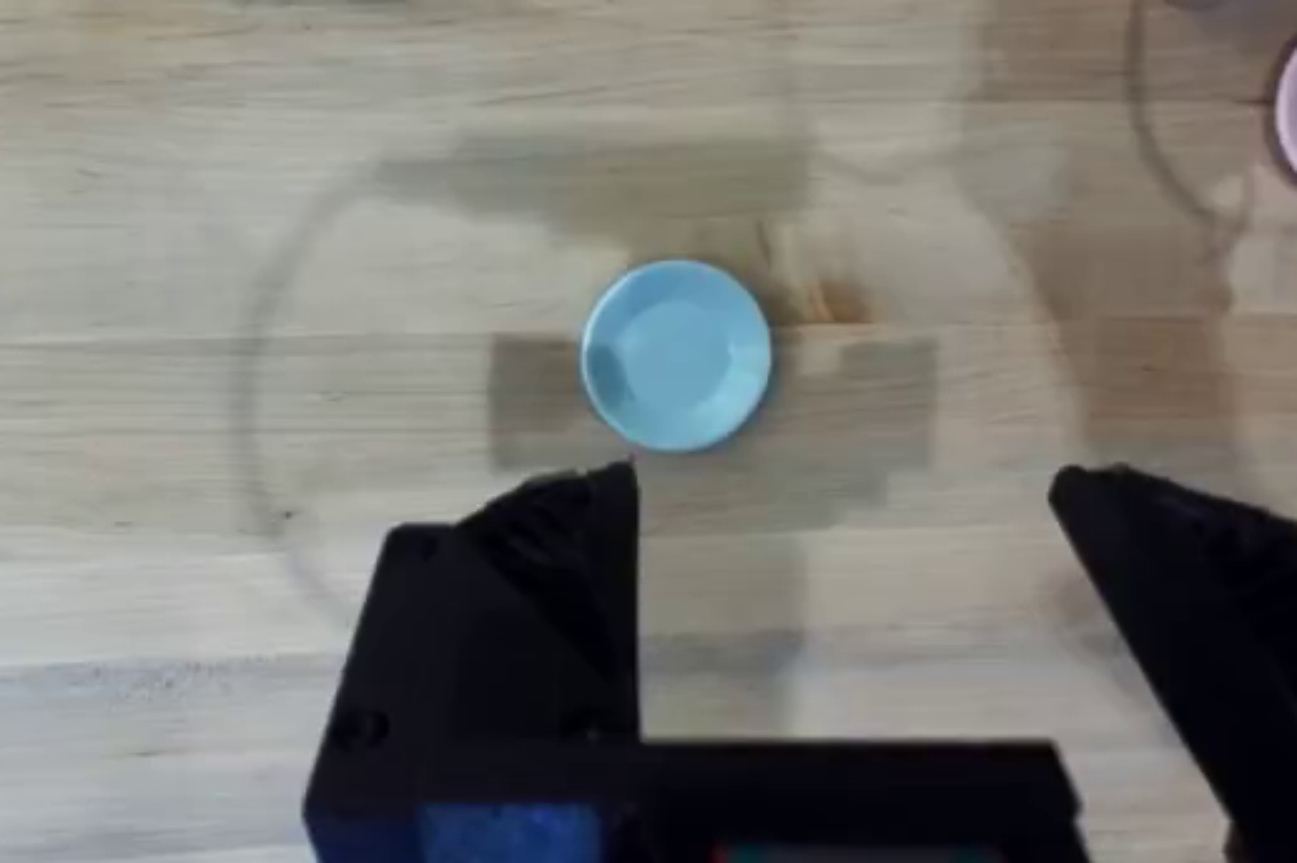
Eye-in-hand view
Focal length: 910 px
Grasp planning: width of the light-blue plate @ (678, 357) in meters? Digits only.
0.08
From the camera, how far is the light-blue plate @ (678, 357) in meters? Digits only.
0.39
